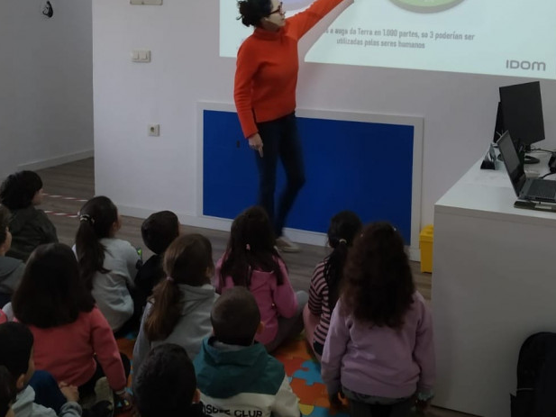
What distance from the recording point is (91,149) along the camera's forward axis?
7.87m

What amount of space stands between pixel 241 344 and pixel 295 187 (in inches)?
102

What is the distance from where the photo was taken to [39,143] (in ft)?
23.6

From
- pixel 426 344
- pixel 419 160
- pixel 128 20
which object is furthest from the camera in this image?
pixel 128 20

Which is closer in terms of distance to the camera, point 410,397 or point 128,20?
point 410,397

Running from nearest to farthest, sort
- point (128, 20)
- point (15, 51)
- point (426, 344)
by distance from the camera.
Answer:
point (426, 344) < point (128, 20) < point (15, 51)

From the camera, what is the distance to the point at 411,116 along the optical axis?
4.50 metres

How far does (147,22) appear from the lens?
17.2ft

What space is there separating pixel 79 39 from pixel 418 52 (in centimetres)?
423

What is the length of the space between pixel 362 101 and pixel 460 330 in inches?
85.0

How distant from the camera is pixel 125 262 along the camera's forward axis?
334 cm

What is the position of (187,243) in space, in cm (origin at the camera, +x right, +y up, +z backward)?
(-31, -12, -264)

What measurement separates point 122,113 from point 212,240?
4.07 ft

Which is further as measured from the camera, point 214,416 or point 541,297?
point 541,297

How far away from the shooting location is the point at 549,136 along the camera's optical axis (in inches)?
166

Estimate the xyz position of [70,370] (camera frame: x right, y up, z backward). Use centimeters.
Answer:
(-71, -55, -260)

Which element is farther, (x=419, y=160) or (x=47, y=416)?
(x=419, y=160)

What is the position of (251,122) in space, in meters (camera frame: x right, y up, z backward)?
(-0.15, 0.51, -4.49)

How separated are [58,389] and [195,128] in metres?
3.12

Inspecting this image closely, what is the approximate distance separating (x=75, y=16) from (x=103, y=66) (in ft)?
7.23

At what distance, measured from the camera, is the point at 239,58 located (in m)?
4.44

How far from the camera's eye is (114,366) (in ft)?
8.54

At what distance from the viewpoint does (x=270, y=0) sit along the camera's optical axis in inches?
169
